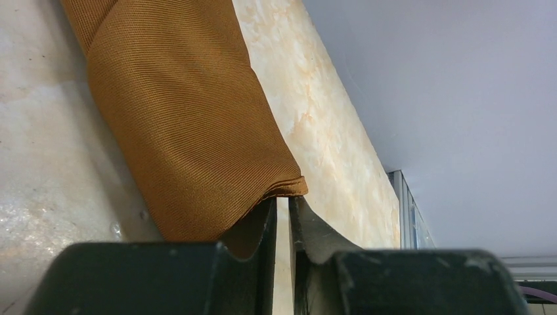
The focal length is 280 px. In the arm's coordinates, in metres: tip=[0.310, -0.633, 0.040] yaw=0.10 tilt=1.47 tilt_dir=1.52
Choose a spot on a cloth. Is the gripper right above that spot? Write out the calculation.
Cloth: pixel (177, 91)
Spot straight below the gripper: (260, 200)
Offset right in the picture ≈ -0.071 m
Offset up in the picture ≈ 0.018 m
Picture right, in the arm's axes = (cos(yaw), sin(yaw)) = (cos(0.10), sin(0.10)) = (0.995, 0.100)
Picture up, in the arm's axes = (-sin(yaw), cos(yaw)) = (-0.100, 0.995)
Move = offset right * picture right + offset up * picture up = -0.071 * (0.995, 0.100) + 0.018 * (-0.100, 0.995) = (-0.072, 0.011) m
Target = tip + move = (0.310, -0.633) + (-0.072, 0.011) = (0.238, -0.622) m
Distance to move = sqrt((-0.072)^2 + 0.011^2) = 0.073 m
Lined up (within 0.02 m)? 0.073 >= 0.02, so no
